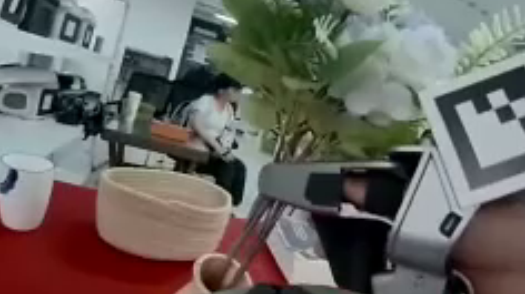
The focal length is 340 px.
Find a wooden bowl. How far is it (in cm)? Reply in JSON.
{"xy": [154, 214], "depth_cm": 44.1}
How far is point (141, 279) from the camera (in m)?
0.394
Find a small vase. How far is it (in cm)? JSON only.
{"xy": [210, 270], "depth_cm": 25.9}
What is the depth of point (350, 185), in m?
0.190
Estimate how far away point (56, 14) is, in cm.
135.4
